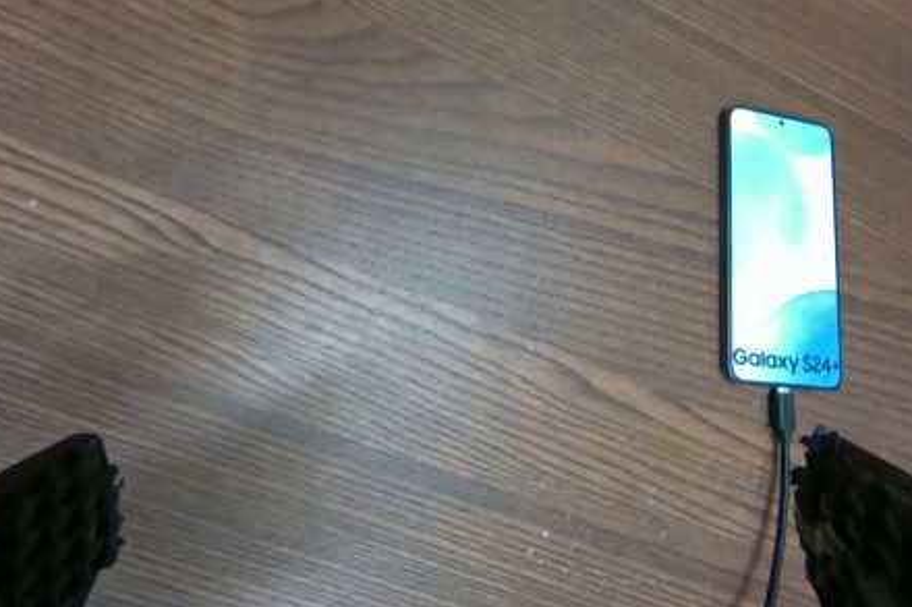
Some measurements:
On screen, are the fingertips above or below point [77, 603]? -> In the picture, the fingertips are above point [77, 603].
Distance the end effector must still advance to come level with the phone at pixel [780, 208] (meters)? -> 0.282 m more.
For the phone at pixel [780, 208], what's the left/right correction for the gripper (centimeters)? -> Probably 19.6 cm right.
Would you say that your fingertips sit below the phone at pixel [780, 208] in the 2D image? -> Yes.
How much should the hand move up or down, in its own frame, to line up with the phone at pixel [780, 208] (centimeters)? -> It's 8.2 cm down.
